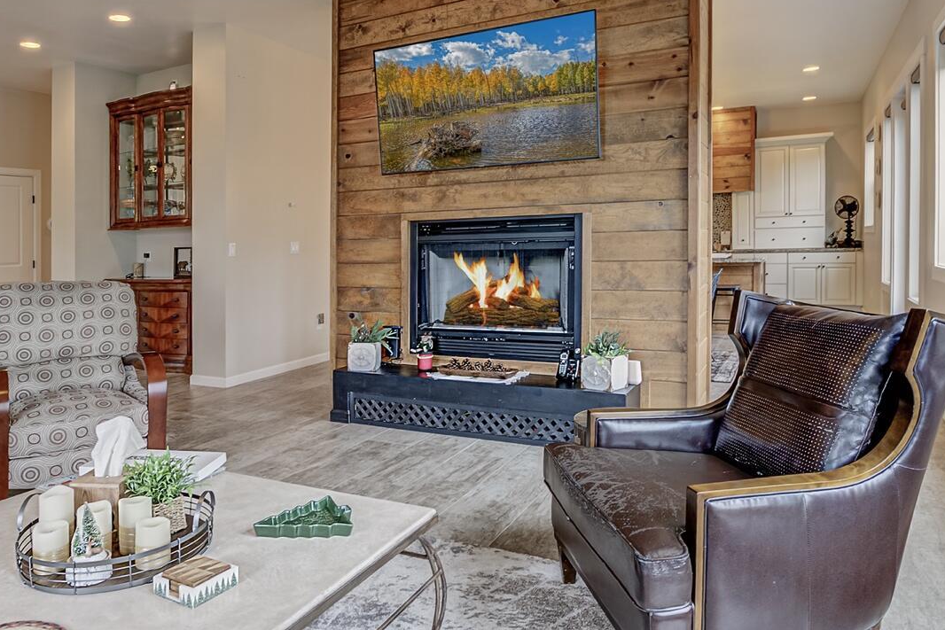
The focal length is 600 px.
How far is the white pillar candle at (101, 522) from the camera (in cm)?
138.5
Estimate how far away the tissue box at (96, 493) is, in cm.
154.0
